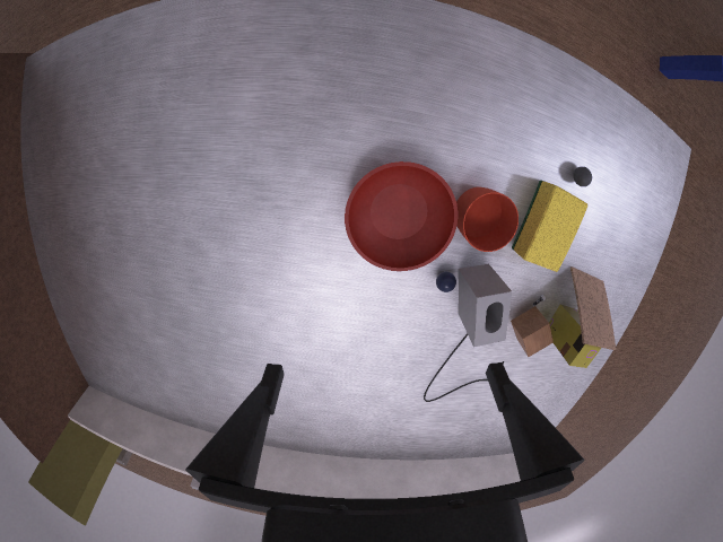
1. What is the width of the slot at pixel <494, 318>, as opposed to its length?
24mm
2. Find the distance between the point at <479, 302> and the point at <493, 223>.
113mm
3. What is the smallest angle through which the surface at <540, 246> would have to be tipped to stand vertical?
90°
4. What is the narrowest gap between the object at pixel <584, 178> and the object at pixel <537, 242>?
19mm
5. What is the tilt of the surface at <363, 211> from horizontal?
38°
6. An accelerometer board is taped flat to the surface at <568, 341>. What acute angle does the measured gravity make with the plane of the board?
0°
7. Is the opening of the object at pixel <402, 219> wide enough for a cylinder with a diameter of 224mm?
no
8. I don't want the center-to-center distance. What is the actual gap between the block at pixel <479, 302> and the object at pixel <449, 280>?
8mm
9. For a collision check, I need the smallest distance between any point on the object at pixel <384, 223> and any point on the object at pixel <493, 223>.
5mm
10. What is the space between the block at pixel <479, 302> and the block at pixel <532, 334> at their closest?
57mm
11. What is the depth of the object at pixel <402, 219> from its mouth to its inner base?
31mm
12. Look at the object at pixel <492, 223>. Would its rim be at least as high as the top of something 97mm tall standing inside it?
no
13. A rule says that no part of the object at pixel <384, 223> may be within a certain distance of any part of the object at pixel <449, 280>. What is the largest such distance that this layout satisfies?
41mm
